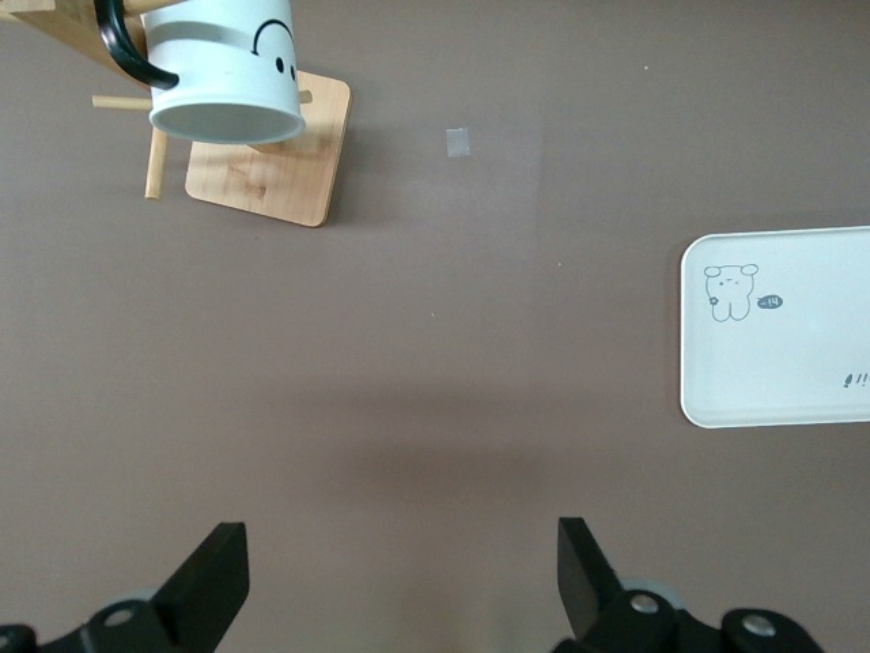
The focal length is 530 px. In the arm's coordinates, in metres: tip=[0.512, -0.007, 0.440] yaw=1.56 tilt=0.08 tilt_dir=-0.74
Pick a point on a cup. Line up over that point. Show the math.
Cup: at (219, 67)
Spot straight below the gripper: (450, 330)
Error right in the picture ≈ -0.120 m
Error up in the picture ≈ 0.196 m
Picture right, in the arm's axes = (cos(yaw), sin(yaw)) = (cos(1.56), sin(1.56)) = (0.011, 1.000)
Picture up, in the arm's axes = (-sin(yaw), cos(yaw)) = (-1.000, 0.011)
Move = error right * picture right + error up * picture up = -0.120 * (0.011, 1.000) + 0.196 * (-1.000, 0.011) = (-0.197, -0.118) m
Target = tip + move = (0.512, -0.007) + (-0.197, -0.118) = (0.315, -0.125) m
Distance to move = sqrt((-0.197)^2 + (-0.118)^2) = 0.230 m
Lined up before the move (within 0.02 m)? 0.230 >= 0.02, so no
